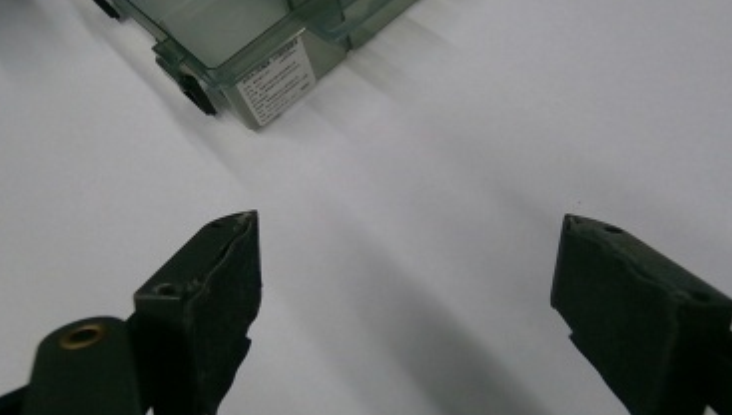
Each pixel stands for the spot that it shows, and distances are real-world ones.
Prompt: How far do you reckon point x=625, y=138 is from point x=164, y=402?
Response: 17.3 cm.

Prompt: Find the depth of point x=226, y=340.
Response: 7.6 cm.

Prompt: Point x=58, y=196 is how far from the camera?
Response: 21.2 cm.

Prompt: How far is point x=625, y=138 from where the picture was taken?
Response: 16.5 cm.

